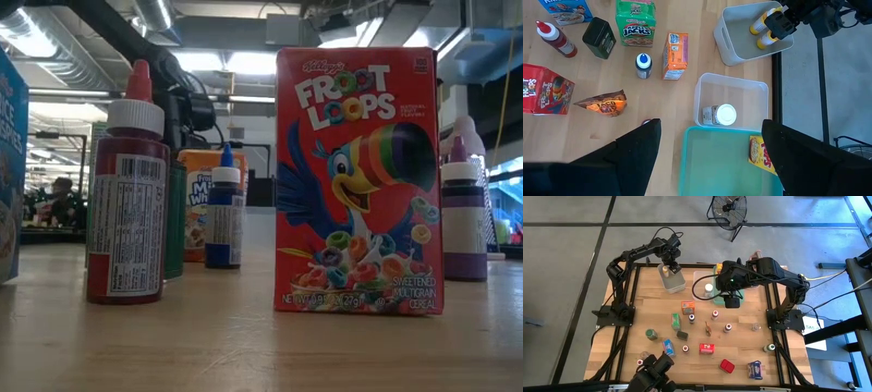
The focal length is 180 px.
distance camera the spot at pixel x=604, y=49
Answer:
The depth is 15.0 inches.
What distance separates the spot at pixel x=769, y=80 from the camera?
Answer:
It's 21.4 inches away.
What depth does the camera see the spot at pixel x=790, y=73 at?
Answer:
Roughly 64.4 inches.
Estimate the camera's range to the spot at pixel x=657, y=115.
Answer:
Somewhere near 17.2 inches.
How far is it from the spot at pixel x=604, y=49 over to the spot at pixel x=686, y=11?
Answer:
9.8 inches
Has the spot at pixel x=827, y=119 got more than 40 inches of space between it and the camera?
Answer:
yes
